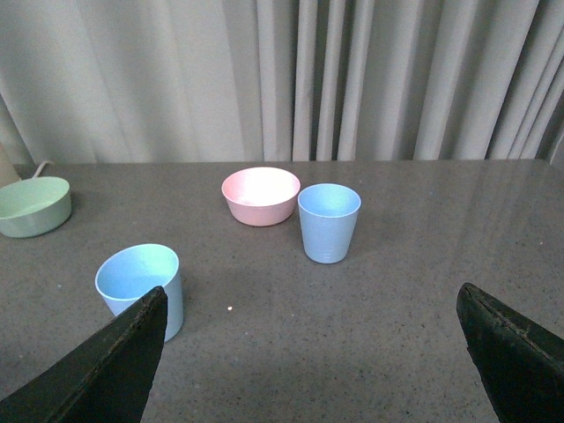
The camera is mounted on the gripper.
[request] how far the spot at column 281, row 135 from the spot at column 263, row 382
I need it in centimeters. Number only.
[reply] 46.9
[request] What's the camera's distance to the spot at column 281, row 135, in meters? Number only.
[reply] 0.672
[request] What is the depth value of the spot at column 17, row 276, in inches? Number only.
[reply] 17.2
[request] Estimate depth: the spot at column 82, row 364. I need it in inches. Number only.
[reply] 2.7
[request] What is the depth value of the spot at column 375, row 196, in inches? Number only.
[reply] 23.2
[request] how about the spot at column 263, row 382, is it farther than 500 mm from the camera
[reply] no
